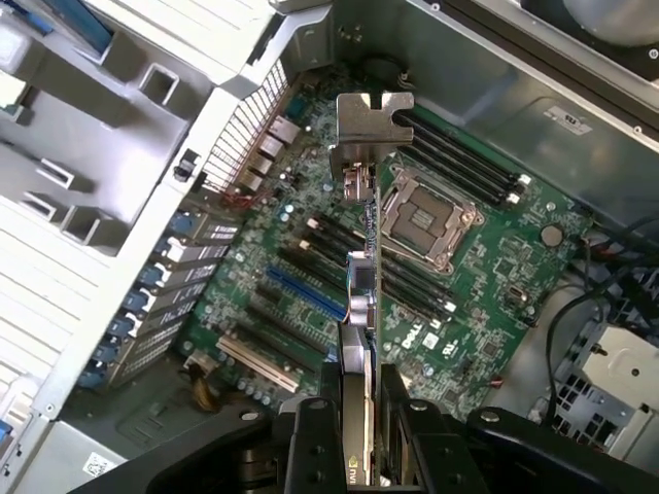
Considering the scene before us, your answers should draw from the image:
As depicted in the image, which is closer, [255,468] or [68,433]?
[255,468]

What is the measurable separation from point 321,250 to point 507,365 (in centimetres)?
21.5

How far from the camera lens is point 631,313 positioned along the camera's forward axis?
359 millimetres

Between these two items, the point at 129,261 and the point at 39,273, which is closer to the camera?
the point at 129,261

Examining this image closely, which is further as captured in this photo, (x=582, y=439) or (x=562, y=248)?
(x=562, y=248)

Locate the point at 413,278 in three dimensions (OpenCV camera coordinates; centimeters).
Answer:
(7.8, 2.5, 38.3)

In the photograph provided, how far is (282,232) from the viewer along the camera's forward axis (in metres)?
0.386

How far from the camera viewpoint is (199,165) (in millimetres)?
238

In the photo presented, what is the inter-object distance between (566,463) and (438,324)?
0.281m

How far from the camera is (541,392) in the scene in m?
0.399

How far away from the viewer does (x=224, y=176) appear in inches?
13.00

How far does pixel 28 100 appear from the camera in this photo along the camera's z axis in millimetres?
400

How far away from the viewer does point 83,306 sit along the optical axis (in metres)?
0.414

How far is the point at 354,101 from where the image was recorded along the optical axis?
0.510 feet

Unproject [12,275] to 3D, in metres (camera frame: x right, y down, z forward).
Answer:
(-0.327, 0.025, 0.415)

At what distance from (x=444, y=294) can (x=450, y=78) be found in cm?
18.8

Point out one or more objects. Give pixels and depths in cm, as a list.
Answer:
- gpu (367, 300): 16.3 cm
- memory sticks (463, 166): 38.1 cm

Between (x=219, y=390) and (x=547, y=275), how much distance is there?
0.326 metres
